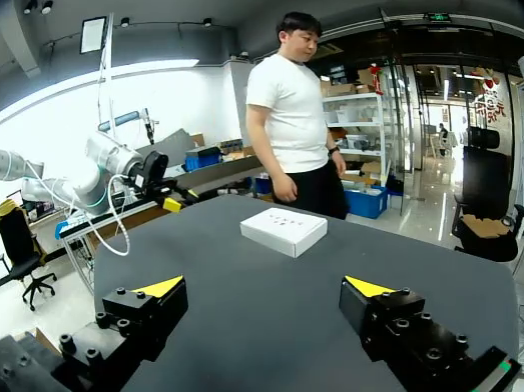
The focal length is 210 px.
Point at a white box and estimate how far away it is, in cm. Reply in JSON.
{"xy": [289, 232], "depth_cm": 51.2}
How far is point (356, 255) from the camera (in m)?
0.435
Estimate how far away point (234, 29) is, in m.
3.008
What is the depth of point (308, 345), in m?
0.250
